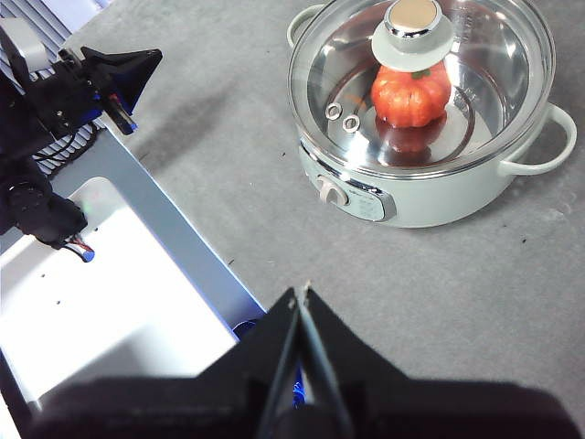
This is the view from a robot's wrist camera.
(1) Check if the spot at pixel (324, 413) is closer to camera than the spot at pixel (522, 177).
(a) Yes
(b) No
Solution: (a) Yes
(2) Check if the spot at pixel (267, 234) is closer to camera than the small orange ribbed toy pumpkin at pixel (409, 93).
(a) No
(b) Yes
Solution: (a) No
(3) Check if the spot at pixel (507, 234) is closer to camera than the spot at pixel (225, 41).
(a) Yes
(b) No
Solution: (a) Yes
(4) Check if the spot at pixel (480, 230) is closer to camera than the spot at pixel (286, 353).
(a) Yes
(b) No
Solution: (b) No
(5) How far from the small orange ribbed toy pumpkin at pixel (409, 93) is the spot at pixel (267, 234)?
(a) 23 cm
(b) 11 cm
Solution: (a) 23 cm
